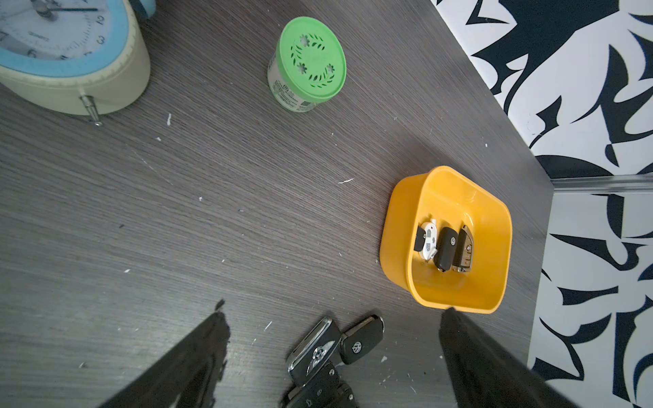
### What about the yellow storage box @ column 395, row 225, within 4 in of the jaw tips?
no

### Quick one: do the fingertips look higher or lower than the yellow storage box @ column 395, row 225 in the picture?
lower

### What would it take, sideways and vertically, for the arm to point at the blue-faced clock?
left by 5.7 in, then up by 3.8 in

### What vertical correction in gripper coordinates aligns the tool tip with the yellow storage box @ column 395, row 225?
down by 2.9 in

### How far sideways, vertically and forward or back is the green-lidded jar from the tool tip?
left by 0.9 in, then up by 3.7 in, then forward by 6.7 in

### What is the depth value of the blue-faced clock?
4.9 in

